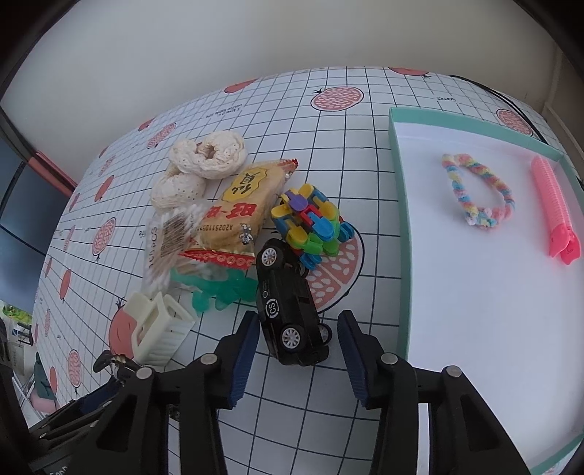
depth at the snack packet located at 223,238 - 12.1 cm.
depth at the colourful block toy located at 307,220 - 12.3 cm.
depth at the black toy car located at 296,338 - 10.6 cm.
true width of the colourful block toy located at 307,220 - 4.9 cm.
